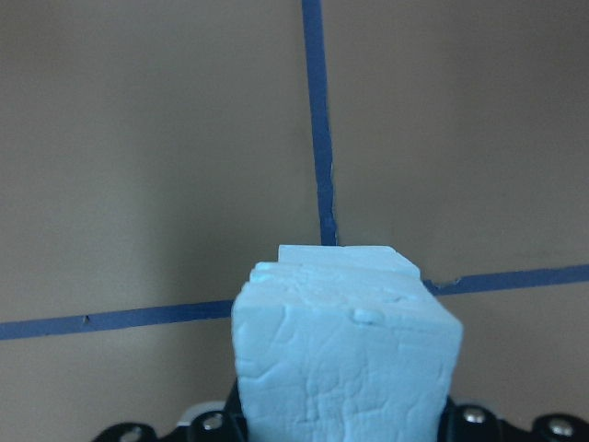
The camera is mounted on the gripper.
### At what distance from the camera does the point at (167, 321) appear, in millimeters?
240 mm

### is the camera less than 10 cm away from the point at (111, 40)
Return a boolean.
false

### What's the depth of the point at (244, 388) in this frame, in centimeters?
11.6 cm

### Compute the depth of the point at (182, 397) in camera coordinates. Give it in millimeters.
245 mm

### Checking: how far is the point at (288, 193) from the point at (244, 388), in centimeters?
13.1 cm

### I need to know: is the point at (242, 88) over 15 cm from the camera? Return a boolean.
true

